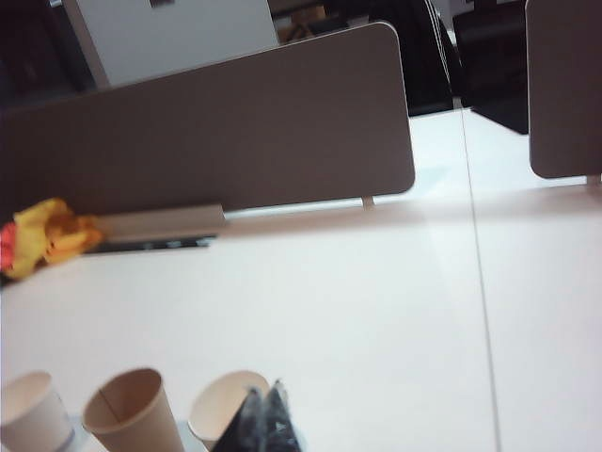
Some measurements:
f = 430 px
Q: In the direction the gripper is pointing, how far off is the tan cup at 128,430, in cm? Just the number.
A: 15.9
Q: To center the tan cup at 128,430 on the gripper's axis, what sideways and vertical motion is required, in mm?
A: left: 149, down: 266
